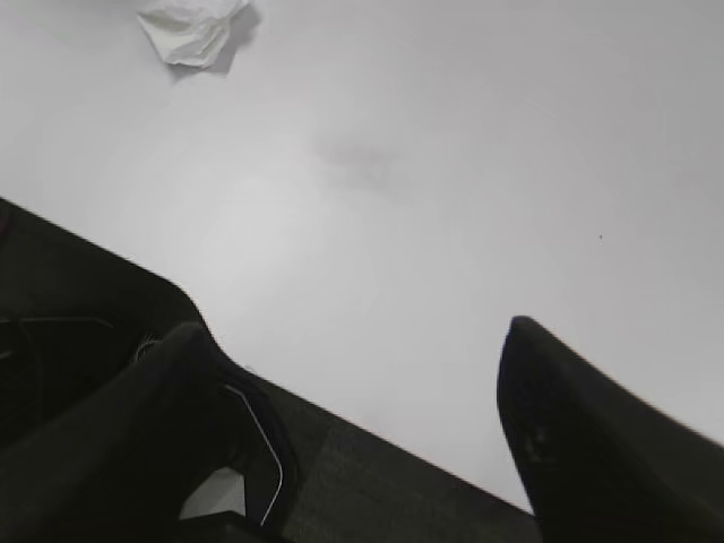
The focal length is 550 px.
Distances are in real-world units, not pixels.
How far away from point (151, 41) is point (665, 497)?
34.9 centimetres

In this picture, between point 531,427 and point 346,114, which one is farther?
point 346,114

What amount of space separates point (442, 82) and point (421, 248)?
0.103m

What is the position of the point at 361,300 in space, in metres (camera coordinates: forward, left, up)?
(0.301, 0.002, -0.027)

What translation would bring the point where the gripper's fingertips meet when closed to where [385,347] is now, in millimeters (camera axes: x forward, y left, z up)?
(174, -12, -26)

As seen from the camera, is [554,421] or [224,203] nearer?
[554,421]

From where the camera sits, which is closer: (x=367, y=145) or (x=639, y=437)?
(x=639, y=437)

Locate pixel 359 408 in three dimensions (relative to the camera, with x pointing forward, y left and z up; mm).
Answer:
(288, 3, -82)

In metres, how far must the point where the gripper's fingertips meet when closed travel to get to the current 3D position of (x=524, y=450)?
0.037

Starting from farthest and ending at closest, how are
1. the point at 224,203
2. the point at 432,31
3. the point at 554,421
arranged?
1. the point at 432,31
2. the point at 224,203
3. the point at 554,421

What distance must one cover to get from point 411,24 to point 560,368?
0.956 ft

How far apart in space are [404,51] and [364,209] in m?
0.103

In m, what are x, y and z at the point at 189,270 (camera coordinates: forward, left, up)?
(0.303, 0.095, -0.011)

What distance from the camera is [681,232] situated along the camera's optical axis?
31.4cm

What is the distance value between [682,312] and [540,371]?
249 mm

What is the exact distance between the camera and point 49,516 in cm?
6.0

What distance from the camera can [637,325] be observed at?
0.988ft

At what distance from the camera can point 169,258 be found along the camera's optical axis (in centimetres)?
30.4

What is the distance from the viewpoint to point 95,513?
70 millimetres

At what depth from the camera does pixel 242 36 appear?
0.336 meters

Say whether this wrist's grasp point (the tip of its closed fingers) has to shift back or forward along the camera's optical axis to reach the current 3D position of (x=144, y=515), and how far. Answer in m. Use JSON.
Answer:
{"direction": "back", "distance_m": 0.035}

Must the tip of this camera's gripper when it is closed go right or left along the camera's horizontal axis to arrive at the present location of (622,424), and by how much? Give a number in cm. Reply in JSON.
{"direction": "right", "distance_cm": 3.8}

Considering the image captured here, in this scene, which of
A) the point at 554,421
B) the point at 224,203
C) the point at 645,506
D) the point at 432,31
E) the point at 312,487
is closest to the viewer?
the point at 645,506

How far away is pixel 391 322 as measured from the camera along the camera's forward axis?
29.9cm

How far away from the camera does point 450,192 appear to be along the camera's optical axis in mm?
317

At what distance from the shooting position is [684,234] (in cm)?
31.3

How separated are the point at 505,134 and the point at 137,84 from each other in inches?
8.53
